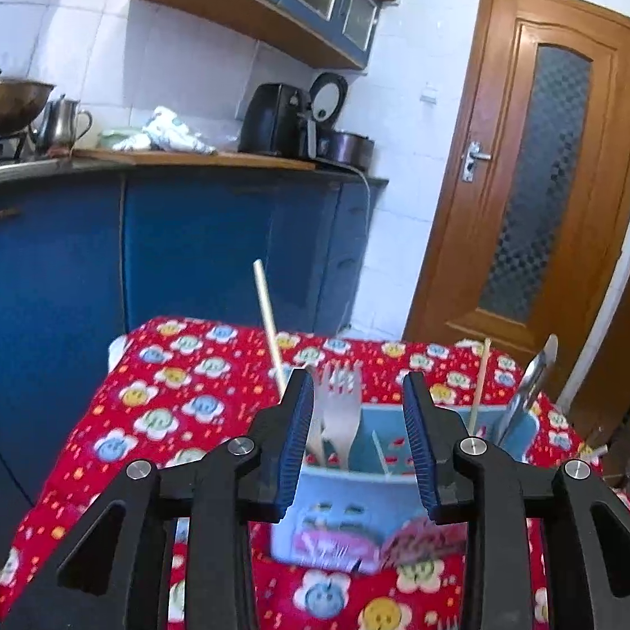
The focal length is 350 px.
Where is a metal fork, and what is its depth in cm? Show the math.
Pixel: (342, 406)
Endpoints: (322, 416), (360, 416)
Apparent size = 360 − 322 = 38 px
Physical size ≈ 2.3 cm
Depth = focal length × physical size / apparent size = 350 × 2.3 / 38 = 21.2 cm
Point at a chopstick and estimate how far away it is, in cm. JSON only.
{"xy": [276, 360], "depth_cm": 21.0}
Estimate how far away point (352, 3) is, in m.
1.11
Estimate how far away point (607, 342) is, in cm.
118.7
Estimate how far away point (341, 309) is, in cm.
164.8
